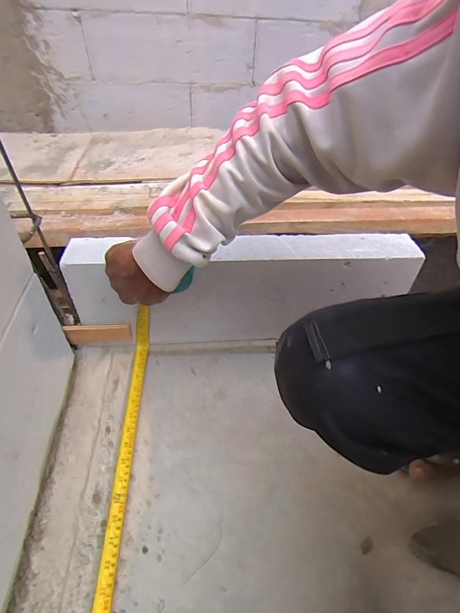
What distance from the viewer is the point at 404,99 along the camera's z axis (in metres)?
0.25

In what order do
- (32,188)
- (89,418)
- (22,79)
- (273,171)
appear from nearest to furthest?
(273,171) → (89,418) → (32,188) → (22,79)

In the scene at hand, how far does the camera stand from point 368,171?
286 mm

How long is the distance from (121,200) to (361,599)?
96.0 centimetres

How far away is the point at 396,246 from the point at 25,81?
1.43m

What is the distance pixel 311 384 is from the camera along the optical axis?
0.27 meters

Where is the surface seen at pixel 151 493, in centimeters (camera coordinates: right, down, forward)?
(-11.8, 28.2, 51.7)

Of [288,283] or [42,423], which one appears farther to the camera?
[288,283]

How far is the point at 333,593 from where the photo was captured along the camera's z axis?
43.8 centimetres

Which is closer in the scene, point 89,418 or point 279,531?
point 279,531

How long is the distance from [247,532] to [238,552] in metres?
0.03

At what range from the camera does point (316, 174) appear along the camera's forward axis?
34.2 centimetres

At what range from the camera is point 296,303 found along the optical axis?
0.64 metres

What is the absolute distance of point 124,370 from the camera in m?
0.67

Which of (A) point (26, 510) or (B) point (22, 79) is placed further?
(B) point (22, 79)

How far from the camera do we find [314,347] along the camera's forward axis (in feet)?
0.86

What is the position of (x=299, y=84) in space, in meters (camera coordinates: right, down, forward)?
(0.062, -0.199, 0.307)

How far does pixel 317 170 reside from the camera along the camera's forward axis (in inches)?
13.37

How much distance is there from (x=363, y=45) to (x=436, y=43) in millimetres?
60

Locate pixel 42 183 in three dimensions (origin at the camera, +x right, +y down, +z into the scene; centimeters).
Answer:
(-53.9, -35.5, 98.7)

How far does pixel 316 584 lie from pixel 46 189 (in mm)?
1086

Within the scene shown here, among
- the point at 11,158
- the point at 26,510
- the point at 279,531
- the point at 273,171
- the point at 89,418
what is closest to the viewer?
the point at 273,171

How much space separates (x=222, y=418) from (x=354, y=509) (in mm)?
243
